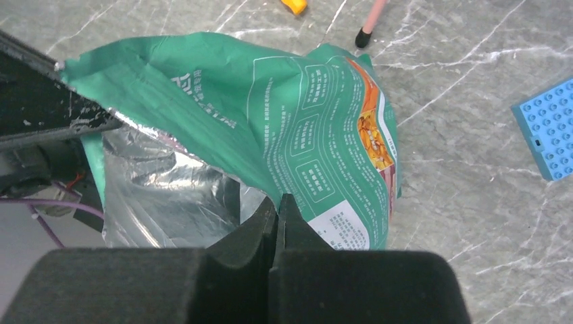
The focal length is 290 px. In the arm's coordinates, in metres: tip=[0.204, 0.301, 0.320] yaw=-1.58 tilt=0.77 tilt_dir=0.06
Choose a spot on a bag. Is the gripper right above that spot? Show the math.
Bag: pixel (277, 115)
Where the gripper would land: (288, 180)
Error right in the image ≈ -0.007 m
Error up in the image ≈ 0.044 m
Image right, in the arm's axes = (cos(yaw), sin(yaw)) = (cos(-1.58), sin(-1.58)) = (-0.009, -1.000)
Image up, in the arm's axes = (-sin(yaw), cos(yaw)) = (1.000, -0.009)
Move = error right × image right + error up × image up = -0.007 × (-0.009, -1.000) + 0.044 × (1.000, -0.009) = (0.044, 0.007) m
Goal = tip + move = (0.204, 0.301) + (0.044, 0.007) = (0.248, 0.308) m
Length of the move = √(0.044² + 0.007²) = 0.045 m
Lined up (within 0.02 m)? 0.045 ≥ 0.02, so no
